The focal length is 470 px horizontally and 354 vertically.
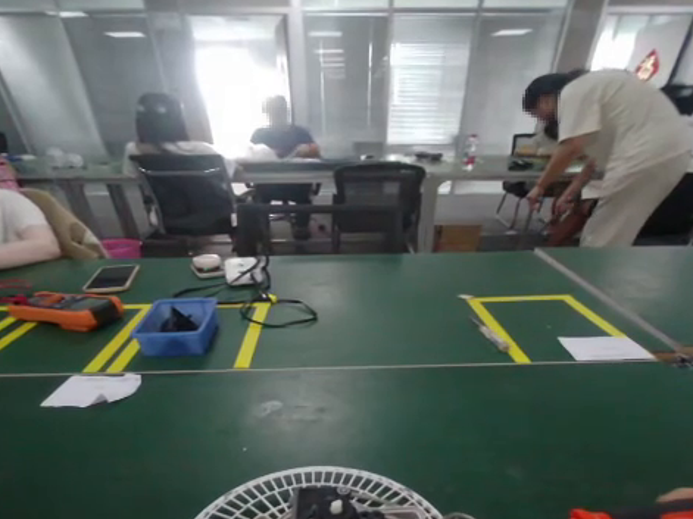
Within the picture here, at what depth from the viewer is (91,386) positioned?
1.762 ft

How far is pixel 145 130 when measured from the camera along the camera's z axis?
2.458 metres

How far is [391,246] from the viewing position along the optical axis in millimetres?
1243

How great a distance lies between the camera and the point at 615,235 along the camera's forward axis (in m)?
2.164

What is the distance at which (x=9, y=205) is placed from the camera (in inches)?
49.44

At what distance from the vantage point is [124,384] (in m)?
0.545

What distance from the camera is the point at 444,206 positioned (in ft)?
19.026

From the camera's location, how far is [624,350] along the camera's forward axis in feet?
2.066

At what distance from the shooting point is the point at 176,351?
0.620 m
